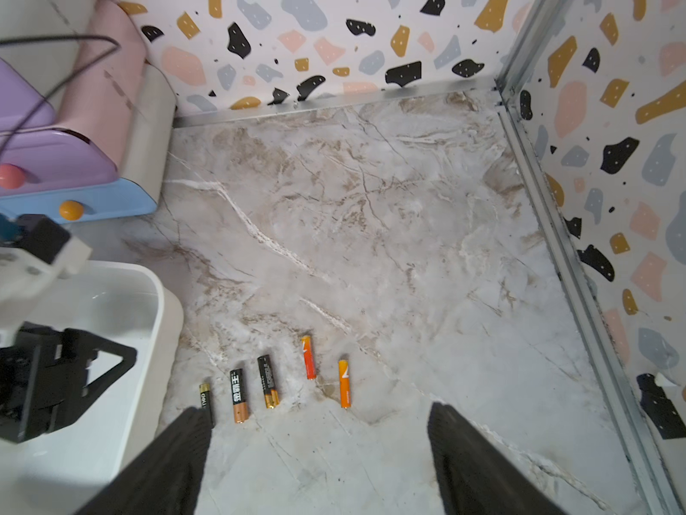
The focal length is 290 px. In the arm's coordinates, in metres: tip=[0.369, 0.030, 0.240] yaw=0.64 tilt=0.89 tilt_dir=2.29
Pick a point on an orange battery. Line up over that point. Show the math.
Orange battery: at (341, 363)
Where the gripper would land: (342, 404)
Offset right in the picture ≈ 0.000 m
Offset up in the picture ≈ 0.036 m
Picture right, in the arm's axes = (cos(yaw), sin(yaw)) = (cos(0.64), sin(0.64)) = (0.802, 0.597)
Picture up, in the arm's axes = (-sin(yaw), cos(yaw)) = (-0.597, 0.802)
Move = offset right * picture right + offset up * picture up = 0.000 * (0.802, 0.597) + 0.036 * (-0.597, 0.802) = (-0.021, 0.029) m
New position = tip + move = (0.369, 0.030) + (-0.021, 0.029) = (0.348, 0.059) m
Length of the move = sqrt((-0.021)^2 + 0.029^2) = 0.036 m
Already lined up (within 0.02 m)? 0.036 >= 0.02, so no
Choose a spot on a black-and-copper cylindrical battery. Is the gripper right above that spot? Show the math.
Black-and-copper cylindrical battery: at (264, 365)
Where the gripper would land: (342, 404)
Offset right in the picture ≈ -0.082 m
Offset up in the picture ≈ 0.034 m
Picture right, in the arm's axes = (cos(yaw), sin(yaw)) = (cos(0.64), sin(0.64)) = (0.802, 0.597)
Picture up, in the arm's axes = (-sin(yaw), cos(yaw)) = (-0.597, 0.802)
Move = offset right * picture right + offset up * picture up = -0.082 * (0.802, 0.597) + 0.034 * (-0.597, 0.802) = (-0.086, -0.022) m
New position = tip + move = (0.369, 0.030) + (-0.086, -0.022) = (0.283, 0.008) m
Length of the move = sqrt((-0.086)^2 + (-0.022)^2) = 0.089 m
Lined up (within 0.02 m)? 0.089 >= 0.02, so no
